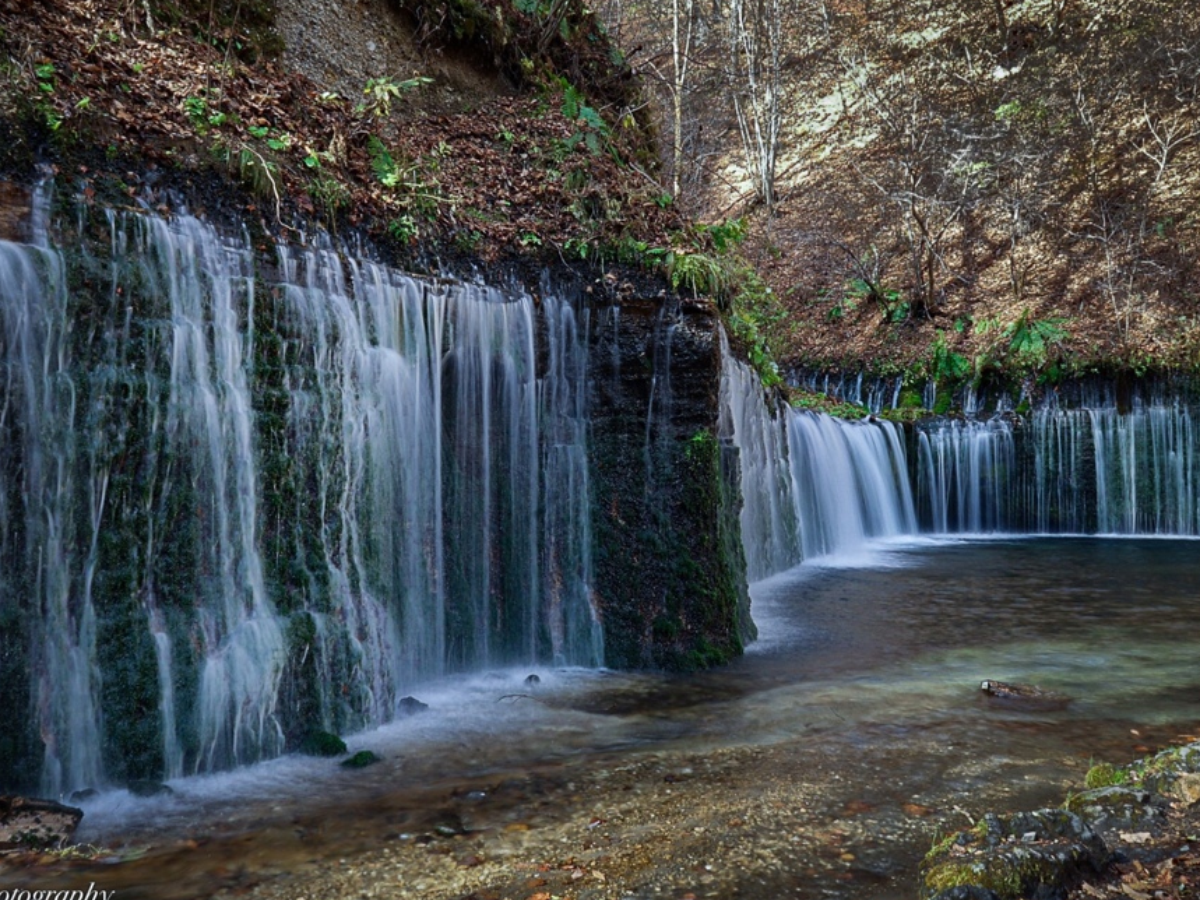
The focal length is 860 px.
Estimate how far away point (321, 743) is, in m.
4.945
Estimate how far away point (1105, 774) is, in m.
4.098
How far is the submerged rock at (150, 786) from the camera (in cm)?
437.1
